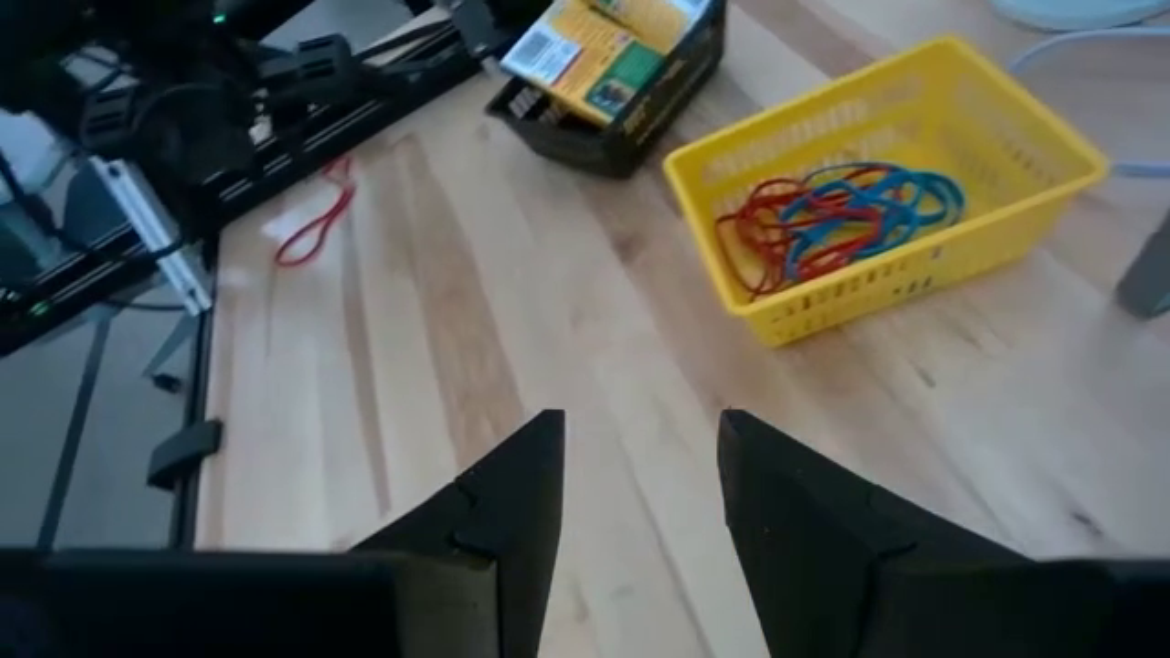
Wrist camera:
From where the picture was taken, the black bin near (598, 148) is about 0.367 m away.
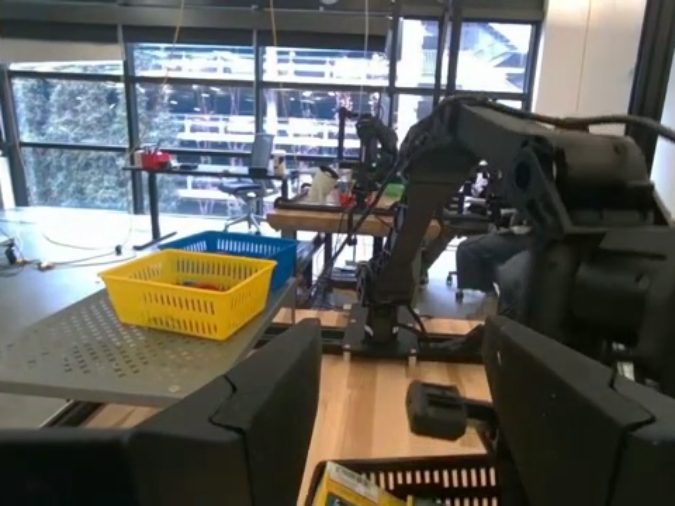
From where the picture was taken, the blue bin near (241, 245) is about 0.614 m away.
